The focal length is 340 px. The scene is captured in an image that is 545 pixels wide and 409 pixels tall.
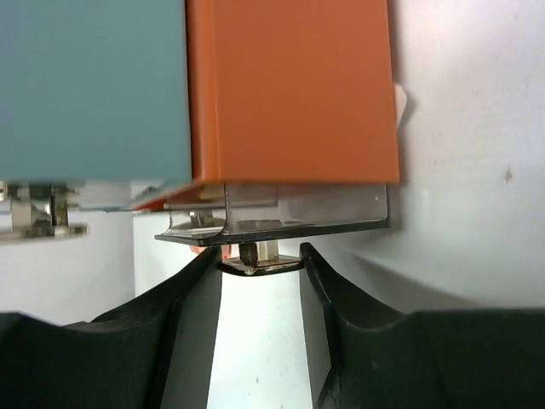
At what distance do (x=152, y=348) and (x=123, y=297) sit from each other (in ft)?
3.16

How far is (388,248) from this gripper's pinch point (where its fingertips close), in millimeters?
53

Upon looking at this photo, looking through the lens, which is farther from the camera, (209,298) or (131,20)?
(209,298)

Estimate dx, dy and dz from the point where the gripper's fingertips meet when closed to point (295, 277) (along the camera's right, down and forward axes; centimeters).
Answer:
(1.7, 2.0, 3.7)

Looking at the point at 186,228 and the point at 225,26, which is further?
the point at 186,228

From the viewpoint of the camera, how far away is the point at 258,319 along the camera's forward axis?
0.23m

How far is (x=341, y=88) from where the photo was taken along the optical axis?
104mm

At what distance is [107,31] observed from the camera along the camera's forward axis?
73mm

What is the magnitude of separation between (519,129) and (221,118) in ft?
0.26

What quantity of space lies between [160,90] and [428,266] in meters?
0.10

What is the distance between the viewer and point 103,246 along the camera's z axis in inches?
34.75

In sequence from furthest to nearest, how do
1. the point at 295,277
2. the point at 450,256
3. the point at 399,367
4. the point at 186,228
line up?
1. the point at 295,277
2. the point at 186,228
3. the point at 450,256
4. the point at 399,367

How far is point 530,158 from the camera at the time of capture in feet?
0.28

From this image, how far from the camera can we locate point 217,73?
0.08 meters

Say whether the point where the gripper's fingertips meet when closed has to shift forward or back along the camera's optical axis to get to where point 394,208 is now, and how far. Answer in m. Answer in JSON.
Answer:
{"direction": "back", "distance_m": 0.023}

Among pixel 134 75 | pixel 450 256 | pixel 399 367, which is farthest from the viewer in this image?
pixel 450 256

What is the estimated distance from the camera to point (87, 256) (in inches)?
34.04

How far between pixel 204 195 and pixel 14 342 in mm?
77

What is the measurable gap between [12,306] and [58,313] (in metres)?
0.10

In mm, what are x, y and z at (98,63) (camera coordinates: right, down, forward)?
(-38, -31, 72)

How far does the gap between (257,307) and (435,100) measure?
16.8cm

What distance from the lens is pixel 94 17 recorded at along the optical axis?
7.2 cm

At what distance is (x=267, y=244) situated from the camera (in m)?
0.12

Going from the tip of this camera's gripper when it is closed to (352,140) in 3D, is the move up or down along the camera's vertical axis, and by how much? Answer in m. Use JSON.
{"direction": "up", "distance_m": 0.040}

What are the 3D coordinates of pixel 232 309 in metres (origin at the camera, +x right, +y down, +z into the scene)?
(-0.033, 0.081, 0.266)

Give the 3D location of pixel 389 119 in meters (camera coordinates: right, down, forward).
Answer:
(0.039, -0.030, 0.115)
